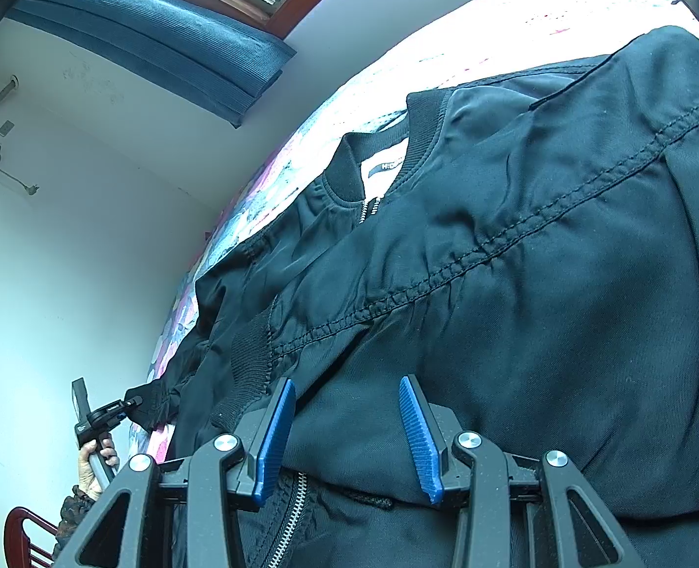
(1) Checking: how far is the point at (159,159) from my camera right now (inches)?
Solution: 38.4in
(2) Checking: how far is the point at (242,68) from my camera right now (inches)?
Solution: 21.0in
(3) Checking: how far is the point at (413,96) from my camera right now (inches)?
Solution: 8.7in
